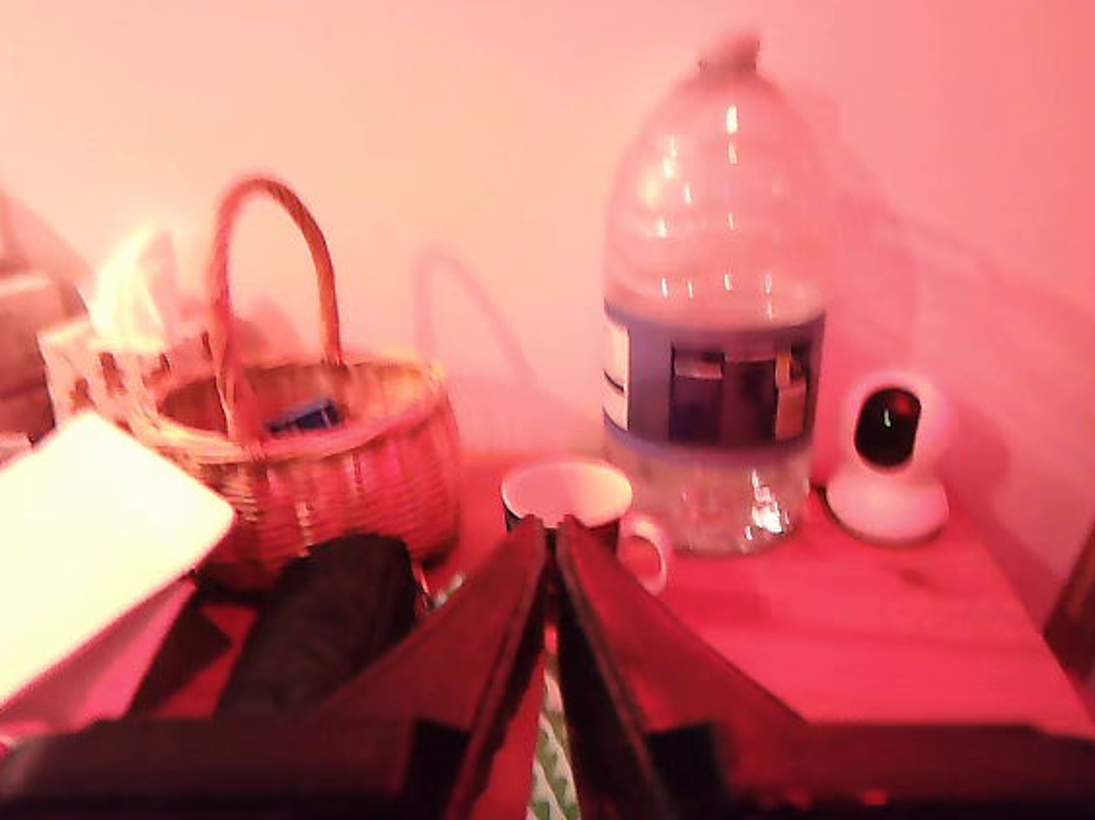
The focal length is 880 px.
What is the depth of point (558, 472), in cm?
58.6
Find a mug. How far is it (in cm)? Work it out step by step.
Pixel: (550, 489)
Endpoints: (508, 474), (671, 546)
Apparent size = √((671 - 508)² + (546 - 474)²) = 178 px
Physical size ≈ 11.3 cm
Depth = focal length · physical size / apparent size = 880 · 11.3 / 178 = 55.9 cm
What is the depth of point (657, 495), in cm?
61.5
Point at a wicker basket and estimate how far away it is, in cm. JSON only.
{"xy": [380, 470], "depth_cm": 55.2}
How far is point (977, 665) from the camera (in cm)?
51.8
